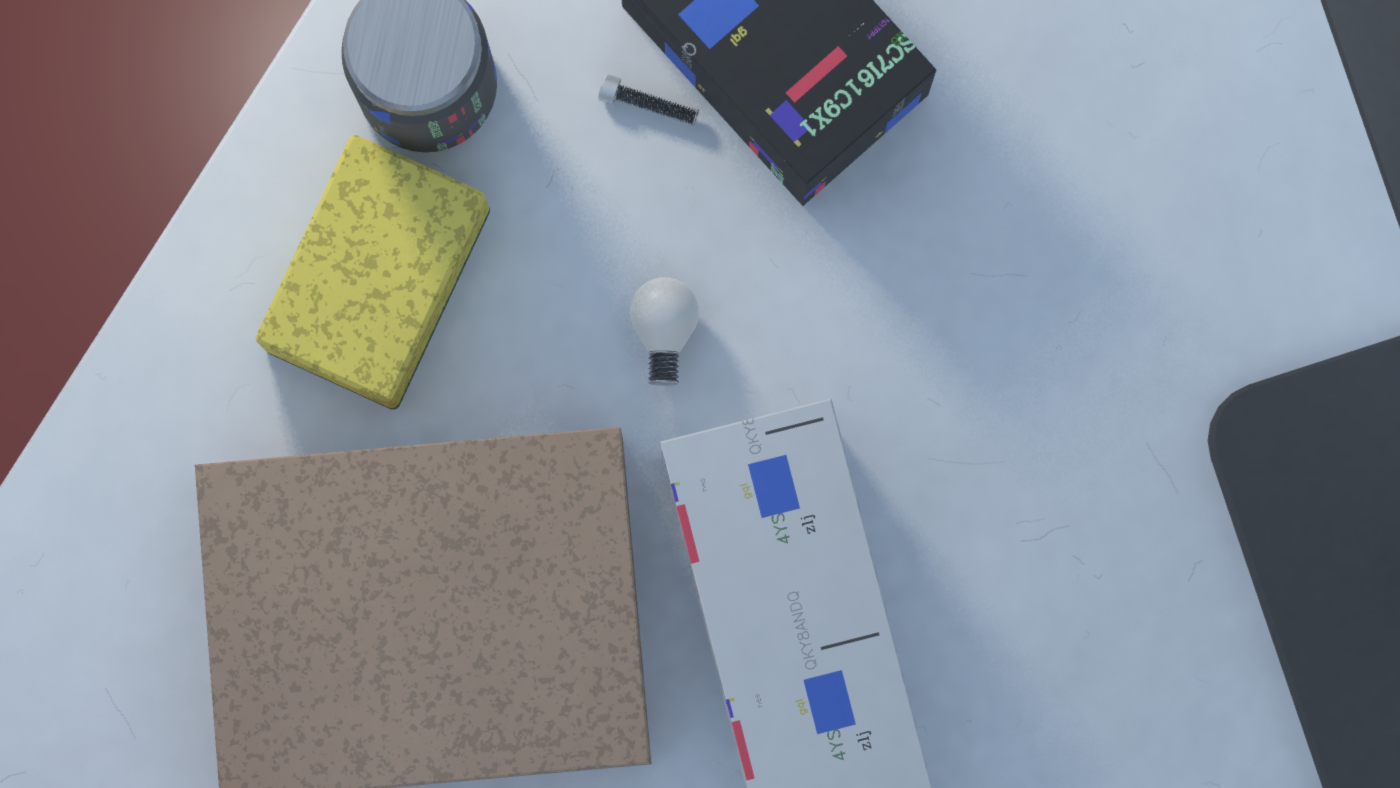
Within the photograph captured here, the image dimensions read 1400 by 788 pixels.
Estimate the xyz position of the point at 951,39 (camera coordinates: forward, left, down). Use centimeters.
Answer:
(165.0, -11.2, -15.8)

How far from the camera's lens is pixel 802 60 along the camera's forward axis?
1.59 m

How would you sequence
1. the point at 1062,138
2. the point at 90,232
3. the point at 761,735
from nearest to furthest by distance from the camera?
the point at 761,735 < the point at 1062,138 < the point at 90,232

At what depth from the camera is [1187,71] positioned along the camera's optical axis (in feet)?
5.41

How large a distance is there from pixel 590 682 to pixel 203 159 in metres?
0.95

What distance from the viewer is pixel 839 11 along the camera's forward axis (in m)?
1.59

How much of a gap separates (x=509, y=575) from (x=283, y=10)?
0.95 metres

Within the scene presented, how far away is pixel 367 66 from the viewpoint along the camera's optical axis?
155.3 cm

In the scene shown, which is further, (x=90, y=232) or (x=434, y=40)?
(x=90, y=232)

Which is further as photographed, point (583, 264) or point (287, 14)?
point (287, 14)

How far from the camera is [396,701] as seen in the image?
5.146ft

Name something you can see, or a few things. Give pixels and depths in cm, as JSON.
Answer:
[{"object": "sponge", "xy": [373, 272], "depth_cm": 160.1}, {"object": "box", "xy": [423, 613], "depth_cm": 157.2}]

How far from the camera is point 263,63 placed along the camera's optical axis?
7.993 ft

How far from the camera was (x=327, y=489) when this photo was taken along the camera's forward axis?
1.58 m

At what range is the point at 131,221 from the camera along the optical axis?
2425 millimetres

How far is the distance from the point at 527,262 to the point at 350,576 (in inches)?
6.58

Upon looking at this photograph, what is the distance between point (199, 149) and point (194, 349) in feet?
2.67

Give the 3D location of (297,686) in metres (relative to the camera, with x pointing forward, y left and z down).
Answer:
(1.569, 0.170, 0.124)
